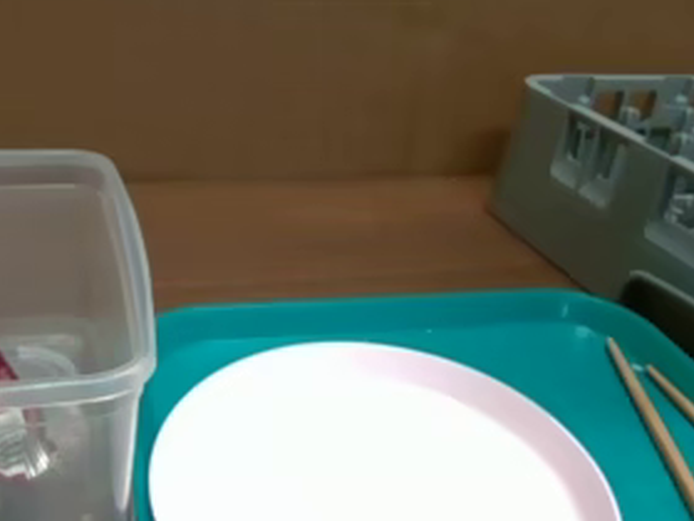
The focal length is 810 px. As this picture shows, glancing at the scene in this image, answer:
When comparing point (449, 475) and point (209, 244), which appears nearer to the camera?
point (449, 475)

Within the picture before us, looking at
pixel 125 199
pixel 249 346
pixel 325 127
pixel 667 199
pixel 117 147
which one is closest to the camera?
pixel 125 199

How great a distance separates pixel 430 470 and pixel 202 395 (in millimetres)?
105

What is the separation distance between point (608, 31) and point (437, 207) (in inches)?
8.20

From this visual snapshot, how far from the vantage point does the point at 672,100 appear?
672mm

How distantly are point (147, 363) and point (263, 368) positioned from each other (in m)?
0.147

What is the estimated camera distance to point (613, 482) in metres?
0.371

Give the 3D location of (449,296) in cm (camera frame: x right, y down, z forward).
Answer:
(5.8, 2.1, 47.1)

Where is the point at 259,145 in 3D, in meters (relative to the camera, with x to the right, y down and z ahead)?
(-0.070, -0.089, 0.625)

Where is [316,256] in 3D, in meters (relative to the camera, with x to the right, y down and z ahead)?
(-0.022, -0.002, 0.535)

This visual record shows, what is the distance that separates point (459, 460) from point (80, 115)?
1.220 ft

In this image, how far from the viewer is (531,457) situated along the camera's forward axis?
1.175ft

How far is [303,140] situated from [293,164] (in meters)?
0.022

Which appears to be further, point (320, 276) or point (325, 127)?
point (325, 127)

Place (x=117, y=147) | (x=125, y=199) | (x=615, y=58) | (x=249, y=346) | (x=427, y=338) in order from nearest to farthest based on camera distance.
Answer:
(x=125, y=199)
(x=249, y=346)
(x=427, y=338)
(x=117, y=147)
(x=615, y=58)

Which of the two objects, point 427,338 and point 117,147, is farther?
point 117,147

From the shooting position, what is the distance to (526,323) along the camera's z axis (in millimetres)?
485

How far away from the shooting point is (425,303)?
466 millimetres

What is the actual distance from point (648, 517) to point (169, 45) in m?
0.422

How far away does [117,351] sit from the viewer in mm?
274

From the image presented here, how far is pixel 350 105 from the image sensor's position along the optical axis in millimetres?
635

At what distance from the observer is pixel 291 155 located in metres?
0.638

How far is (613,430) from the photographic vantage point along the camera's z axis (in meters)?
0.406
